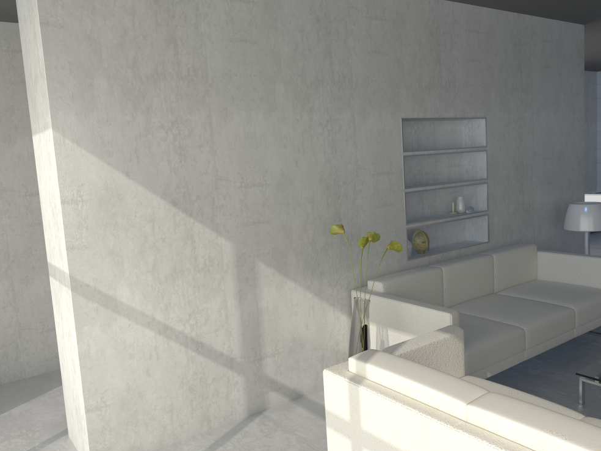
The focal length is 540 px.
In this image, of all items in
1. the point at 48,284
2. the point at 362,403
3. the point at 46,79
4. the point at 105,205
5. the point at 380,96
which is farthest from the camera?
the point at 48,284

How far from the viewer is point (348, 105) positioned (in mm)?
3398

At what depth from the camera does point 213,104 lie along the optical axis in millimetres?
2866

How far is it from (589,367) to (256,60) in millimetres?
2513

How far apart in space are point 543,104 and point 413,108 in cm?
161

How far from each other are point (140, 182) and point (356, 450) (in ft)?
5.19

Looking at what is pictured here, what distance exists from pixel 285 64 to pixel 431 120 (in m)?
1.48

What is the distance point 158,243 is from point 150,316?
0.37m

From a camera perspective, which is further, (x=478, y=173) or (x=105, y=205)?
(x=478, y=173)

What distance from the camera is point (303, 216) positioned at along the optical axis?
10.7ft

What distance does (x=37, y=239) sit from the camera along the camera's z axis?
3.91 m

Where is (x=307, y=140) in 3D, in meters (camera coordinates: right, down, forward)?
(0.04, -0.51, 3.23)

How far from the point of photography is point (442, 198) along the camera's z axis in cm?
429

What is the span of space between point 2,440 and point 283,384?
5.18ft

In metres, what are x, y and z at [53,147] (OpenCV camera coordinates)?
(-1.10, -0.35, 2.43)

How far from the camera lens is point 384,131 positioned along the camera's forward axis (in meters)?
3.59

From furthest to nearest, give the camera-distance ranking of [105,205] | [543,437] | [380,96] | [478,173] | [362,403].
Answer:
[478,173] > [380,96] > [105,205] > [362,403] > [543,437]

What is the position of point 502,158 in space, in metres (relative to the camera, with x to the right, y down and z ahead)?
(1.63, -0.54, 4.36)

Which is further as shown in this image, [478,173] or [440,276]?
[478,173]

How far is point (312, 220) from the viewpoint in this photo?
3.29 m

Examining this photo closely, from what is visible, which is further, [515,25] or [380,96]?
[515,25]

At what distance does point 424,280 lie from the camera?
3.55 meters

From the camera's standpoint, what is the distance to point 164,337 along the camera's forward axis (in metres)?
2.78
